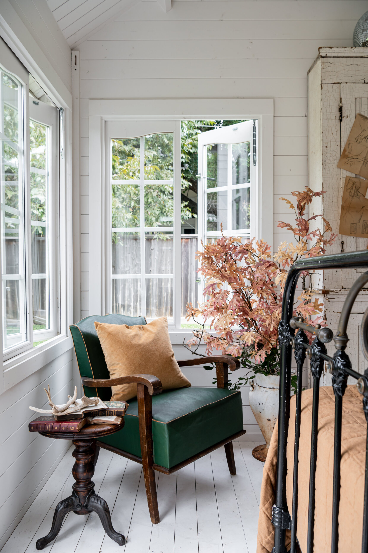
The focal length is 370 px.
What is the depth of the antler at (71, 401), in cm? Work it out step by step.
Edges: (29, 408), (99, 399)
Actual size ≈ 30.1 cm
Size in pixels = sqrt((99 - 29)^2 + (408 - 399)^2) = 71 px
Distance = focal length * actual size / size in pixels = 370 * 30.1 / 71 = 156.9 cm
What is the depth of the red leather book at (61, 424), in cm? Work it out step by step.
Edges: (29, 423), (84, 425)
Actual size ≈ 22.8 cm
Size in pixels = sqrt((84 - 29)^2 + (425 - 423)^2) = 55 px
Distance = focal length * actual size / size in pixels = 370 * 22.8 / 55 = 153.4 cm
